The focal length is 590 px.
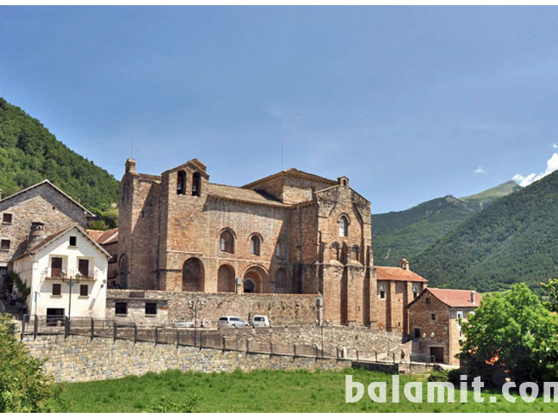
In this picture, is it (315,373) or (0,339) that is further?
(315,373)

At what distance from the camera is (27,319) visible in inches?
1064

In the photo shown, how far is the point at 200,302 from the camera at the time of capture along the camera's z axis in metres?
40.7

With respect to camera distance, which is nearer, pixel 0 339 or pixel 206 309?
pixel 0 339

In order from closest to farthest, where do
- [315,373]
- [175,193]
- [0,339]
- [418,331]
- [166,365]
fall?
[0,339], [166,365], [315,373], [175,193], [418,331]

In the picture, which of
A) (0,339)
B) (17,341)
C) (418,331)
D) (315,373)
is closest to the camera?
(0,339)

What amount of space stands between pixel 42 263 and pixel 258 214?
65.5 feet

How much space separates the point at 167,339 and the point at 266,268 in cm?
1910

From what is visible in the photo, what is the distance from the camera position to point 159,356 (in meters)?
31.2

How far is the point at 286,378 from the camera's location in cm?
3450

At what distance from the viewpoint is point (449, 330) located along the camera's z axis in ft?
166

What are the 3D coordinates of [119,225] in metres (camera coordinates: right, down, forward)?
(-13.02, 1.37, 48.27)

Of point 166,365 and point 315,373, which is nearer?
point 166,365

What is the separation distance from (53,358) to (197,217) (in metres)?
20.4

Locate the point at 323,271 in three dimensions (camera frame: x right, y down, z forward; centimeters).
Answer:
(370, 521, 4932)

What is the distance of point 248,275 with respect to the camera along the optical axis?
50174 mm

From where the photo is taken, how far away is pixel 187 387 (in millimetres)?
29327

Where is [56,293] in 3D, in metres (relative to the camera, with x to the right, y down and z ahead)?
(-13.20, 5.03, 35.15)

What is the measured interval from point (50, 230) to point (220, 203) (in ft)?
43.3

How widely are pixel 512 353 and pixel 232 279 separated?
21.8 m

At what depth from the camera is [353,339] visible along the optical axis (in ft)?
152

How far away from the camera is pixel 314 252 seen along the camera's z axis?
5007cm

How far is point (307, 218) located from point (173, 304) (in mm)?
15910
